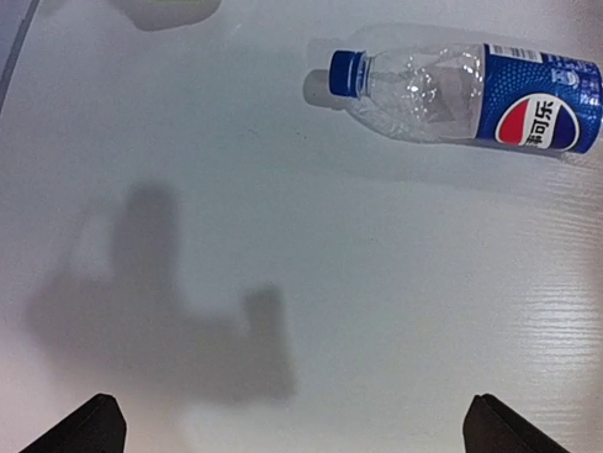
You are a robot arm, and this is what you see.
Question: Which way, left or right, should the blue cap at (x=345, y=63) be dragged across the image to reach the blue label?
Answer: right

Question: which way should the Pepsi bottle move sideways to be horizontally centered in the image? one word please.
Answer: left

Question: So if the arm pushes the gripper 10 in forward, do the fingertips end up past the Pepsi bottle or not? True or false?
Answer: true

